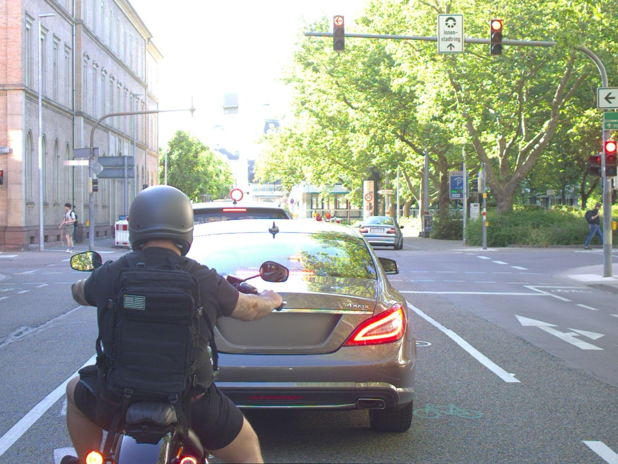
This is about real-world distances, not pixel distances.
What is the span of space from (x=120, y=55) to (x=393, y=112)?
1495 centimetres

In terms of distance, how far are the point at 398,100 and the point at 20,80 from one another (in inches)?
1067

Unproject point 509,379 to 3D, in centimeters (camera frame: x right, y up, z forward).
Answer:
(181, -132, 1199)

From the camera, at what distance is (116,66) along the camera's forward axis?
68.4m

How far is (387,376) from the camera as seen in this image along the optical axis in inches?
312

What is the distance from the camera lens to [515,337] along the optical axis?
16.2m

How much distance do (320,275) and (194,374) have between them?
12.4 ft

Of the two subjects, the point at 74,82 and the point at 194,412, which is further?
the point at 74,82

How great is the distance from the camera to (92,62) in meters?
60.5

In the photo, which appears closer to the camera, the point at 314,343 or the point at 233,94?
the point at 314,343

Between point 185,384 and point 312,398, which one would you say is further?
point 312,398

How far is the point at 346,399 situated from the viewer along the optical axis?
7892 millimetres

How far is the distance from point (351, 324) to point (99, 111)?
56504 mm

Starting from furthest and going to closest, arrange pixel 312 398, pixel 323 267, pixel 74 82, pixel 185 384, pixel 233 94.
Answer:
pixel 74 82 > pixel 233 94 > pixel 323 267 > pixel 312 398 > pixel 185 384

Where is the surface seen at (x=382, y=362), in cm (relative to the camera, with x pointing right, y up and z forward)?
(44, -78, 796)

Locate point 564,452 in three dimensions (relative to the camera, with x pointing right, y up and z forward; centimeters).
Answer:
(164, -141, 854)

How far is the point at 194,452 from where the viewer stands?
16.2 ft

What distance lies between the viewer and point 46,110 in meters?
51.0

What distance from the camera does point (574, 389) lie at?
11.4 meters

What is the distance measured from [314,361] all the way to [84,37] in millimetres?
54107

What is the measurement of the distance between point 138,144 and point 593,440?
71.3 meters

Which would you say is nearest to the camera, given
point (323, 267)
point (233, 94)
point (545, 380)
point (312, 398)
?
point (312, 398)

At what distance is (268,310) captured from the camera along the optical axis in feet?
17.9
